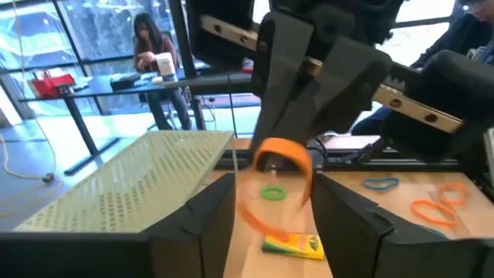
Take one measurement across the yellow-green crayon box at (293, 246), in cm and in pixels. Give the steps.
Real span ≈ 3.7 cm
Edge pixels: (292, 256), (295, 233)
Span in pixels = √((295 - 292)² + (256 - 233)²) = 23 px
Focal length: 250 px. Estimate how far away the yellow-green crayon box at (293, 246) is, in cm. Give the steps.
Distance from the camera = focal length × real span / span in pixels = 250 × 3.7 / 23 = 40.2 cm
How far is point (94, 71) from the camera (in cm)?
312.1
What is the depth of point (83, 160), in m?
2.487
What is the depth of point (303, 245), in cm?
39.8
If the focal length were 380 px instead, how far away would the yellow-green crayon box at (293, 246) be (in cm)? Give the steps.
Distance from the camera = focal length × real span / span in pixels = 380 × 3.7 / 23 = 61.1 cm
